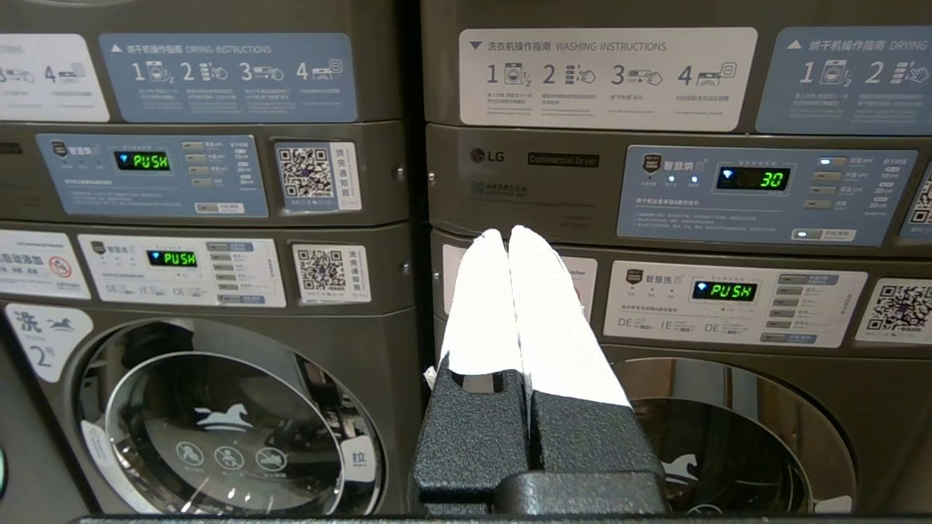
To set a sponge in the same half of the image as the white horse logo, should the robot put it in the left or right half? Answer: left
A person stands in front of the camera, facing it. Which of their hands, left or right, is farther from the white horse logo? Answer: left
